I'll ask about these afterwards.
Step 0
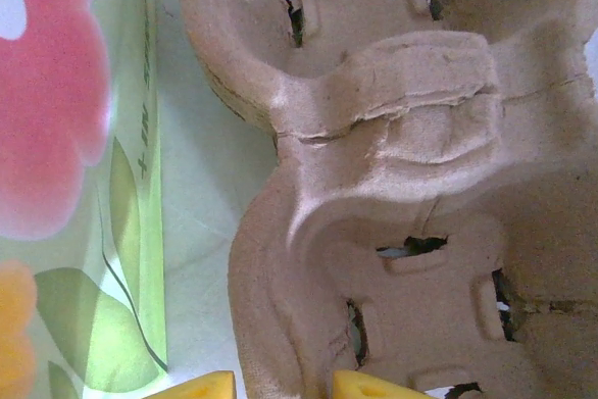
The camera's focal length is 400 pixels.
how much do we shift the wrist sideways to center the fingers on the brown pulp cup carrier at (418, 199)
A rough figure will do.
31 mm right
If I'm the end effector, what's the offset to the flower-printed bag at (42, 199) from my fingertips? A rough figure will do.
43 mm left, 48 mm up and 1 mm back
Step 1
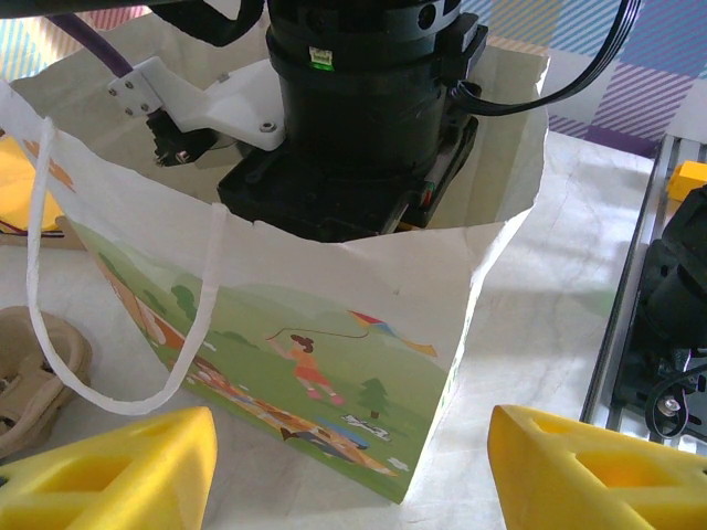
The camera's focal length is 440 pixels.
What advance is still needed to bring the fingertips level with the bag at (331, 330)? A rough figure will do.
about 56 mm
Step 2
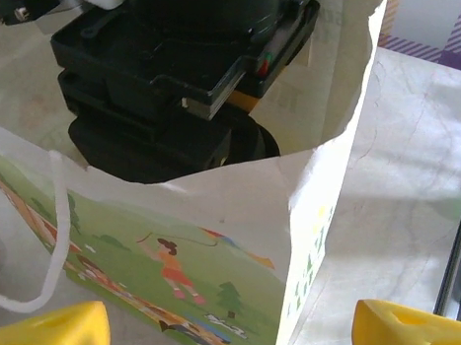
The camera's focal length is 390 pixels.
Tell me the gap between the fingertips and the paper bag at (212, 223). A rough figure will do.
about 45 mm
